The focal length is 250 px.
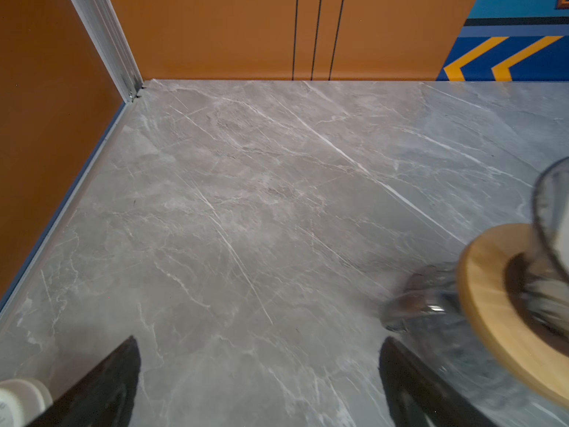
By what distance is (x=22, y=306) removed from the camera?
0.24 m

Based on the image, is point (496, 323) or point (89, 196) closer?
point (496, 323)

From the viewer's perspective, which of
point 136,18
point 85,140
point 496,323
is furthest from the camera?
point 136,18

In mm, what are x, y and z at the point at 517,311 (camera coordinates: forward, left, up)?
(153, -129, -51)

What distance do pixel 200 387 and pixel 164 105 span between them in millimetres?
416

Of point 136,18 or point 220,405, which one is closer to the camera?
point 220,405

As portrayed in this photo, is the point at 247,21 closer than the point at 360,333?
No

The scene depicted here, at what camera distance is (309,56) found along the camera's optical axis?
0.47 m

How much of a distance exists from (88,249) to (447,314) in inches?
14.26

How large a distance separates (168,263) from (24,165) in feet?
0.74

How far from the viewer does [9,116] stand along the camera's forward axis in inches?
10.49

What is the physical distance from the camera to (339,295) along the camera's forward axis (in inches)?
10.40

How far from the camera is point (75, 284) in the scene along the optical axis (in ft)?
0.84

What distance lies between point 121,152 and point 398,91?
0.48 metres

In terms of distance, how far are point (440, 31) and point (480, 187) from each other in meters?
0.28

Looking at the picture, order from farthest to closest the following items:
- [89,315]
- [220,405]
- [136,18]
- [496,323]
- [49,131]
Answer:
[136,18]
[49,131]
[89,315]
[220,405]
[496,323]

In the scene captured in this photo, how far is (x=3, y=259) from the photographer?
261mm

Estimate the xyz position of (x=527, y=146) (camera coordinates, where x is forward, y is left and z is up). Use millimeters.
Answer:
(388, -343, 89)

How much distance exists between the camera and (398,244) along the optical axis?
0.30 meters

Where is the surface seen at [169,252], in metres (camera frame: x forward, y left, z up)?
(0.281, 0.136, -0.043)

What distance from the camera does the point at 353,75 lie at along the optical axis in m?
0.50

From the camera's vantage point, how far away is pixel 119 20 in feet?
1.37

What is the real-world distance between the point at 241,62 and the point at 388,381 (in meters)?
0.53
